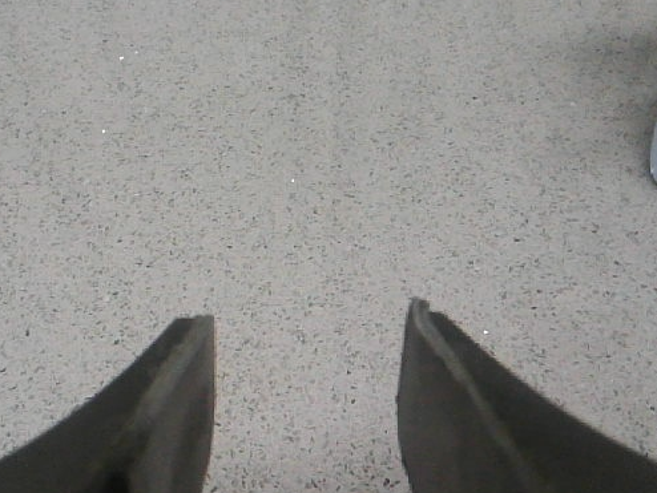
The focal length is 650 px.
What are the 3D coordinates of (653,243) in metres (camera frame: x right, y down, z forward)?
(0.182, -0.002, 0.376)

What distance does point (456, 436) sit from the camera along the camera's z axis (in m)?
0.093

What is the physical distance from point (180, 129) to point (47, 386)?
18.4 centimetres

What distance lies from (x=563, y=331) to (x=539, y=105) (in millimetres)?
169

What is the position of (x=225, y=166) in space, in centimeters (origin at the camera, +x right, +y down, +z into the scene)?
(-6.6, -5.1, 41.1)

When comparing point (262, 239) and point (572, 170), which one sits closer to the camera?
point (262, 239)

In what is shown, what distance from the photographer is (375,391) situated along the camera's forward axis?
328 millimetres

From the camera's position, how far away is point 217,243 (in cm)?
37.8

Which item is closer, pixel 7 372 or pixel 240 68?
pixel 7 372

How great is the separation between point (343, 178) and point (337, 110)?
0.061 meters

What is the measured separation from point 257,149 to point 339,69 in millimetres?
95

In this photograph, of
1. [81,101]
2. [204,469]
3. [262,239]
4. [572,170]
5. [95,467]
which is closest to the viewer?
[95,467]

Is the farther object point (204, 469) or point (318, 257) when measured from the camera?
point (318, 257)

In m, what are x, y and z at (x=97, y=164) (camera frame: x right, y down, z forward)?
(-0.149, -0.053, 0.414)

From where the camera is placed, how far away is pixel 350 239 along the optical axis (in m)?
0.379

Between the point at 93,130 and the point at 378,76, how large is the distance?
200 mm

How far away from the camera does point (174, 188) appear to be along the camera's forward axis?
1.317ft

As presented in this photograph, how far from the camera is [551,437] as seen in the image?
77 millimetres

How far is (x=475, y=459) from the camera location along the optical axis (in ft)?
0.282

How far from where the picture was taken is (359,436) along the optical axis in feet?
1.035

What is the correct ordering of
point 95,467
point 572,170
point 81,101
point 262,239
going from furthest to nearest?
point 81,101
point 572,170
point 262,239
point 95,467

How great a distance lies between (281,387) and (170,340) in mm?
230

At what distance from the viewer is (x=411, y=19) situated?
49.5 centimetres
